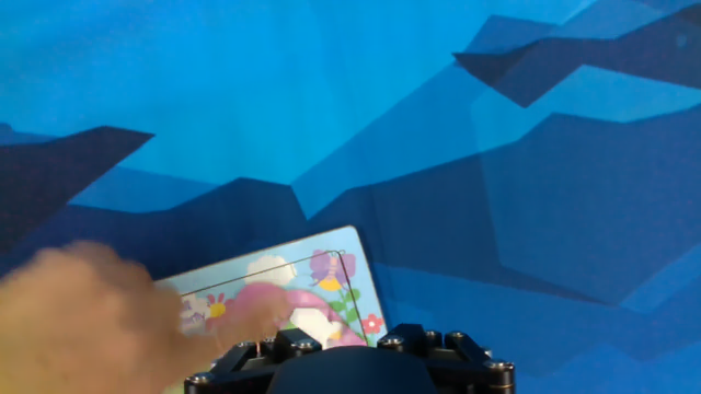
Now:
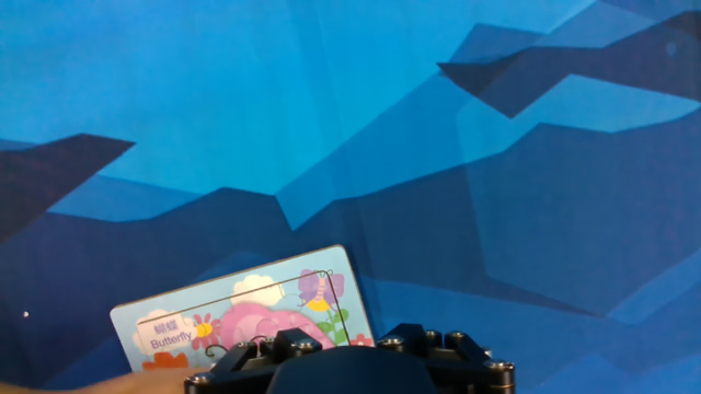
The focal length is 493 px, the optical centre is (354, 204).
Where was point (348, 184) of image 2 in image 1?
[363, 173]
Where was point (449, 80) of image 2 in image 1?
[464, 70]
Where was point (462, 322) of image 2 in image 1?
[475, 310]
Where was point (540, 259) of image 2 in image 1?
[552, 248]
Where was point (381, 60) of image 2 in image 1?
[397, 51]
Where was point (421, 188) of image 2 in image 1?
[434, 178]
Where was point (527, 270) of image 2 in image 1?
[539, 259]
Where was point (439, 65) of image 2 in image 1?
[455, 55]
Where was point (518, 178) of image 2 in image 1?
[531, 168]
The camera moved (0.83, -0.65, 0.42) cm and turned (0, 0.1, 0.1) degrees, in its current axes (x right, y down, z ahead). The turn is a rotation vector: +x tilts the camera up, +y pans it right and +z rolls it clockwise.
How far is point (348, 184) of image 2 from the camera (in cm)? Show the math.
Same point in image 1: (363, 173)
Lens distortion: small
With the camera's turn undone = (363, 173) rotated by (0, -0.1, -0.1) degrees = (362, 173)
Disparity in x = 362 − 348 = 14 px
Pixels from centre = 362 − 354 = 8 px
Depth = (focal length × move right − pixels from centre × move ahead) / disparity = (493 × 0.83 − 8 × 0.42) / 14 = (409.19 − 3.36) / 14 = 405.83 / 14 = 29.0 cm
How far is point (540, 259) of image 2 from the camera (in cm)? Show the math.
Same point in image 1: (552, 248)
Lens distortion: small
With the camera's turn undone = (552, 248) rotated by (0, -0.1, -0.1) degrees = (551, 248)
Disparity in x = 551 − 540 = 11 px
Pixels from centre = 551 − 354 = 197 px
Depth = (focal length × move right − pixels from centre × move ahead) / disparity = (493 × 0.83 − 197 × 0.42) / 11 = (409.19 − 82.74) / 11 = 326.45 / 11 = 29.7 cm
